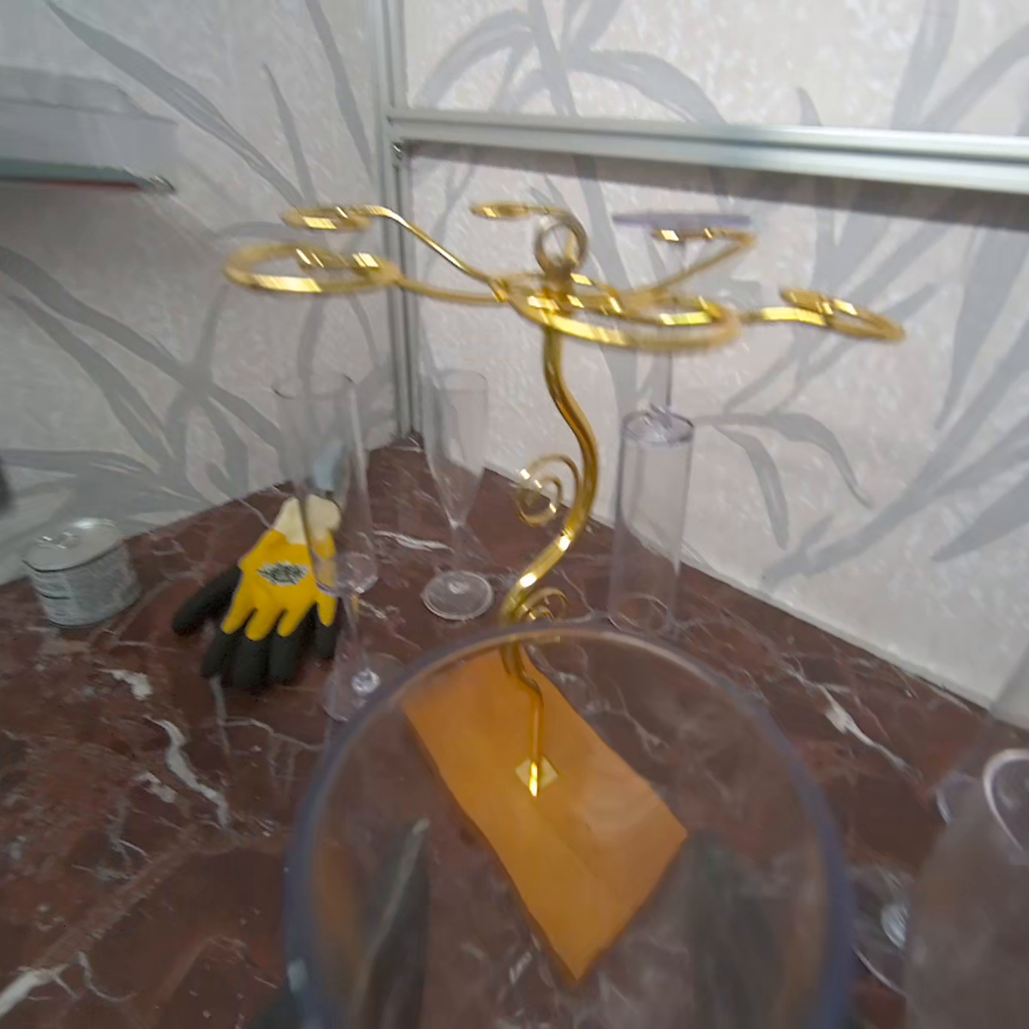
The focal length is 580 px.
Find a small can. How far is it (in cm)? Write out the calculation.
Position in the image: (81, 573)
Opposite edges: (63, 524), (99, 621)
Size in pixels = √((99 - 63)² + (621 - 524)²) = 103 px
Real size ≈ 9.0 cm
Distance = focal length × real size / size in pixels = 580 × 9.0 / 103 = 50.7 cm
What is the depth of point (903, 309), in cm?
48.7
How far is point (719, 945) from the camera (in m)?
0.07
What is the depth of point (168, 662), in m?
0.49
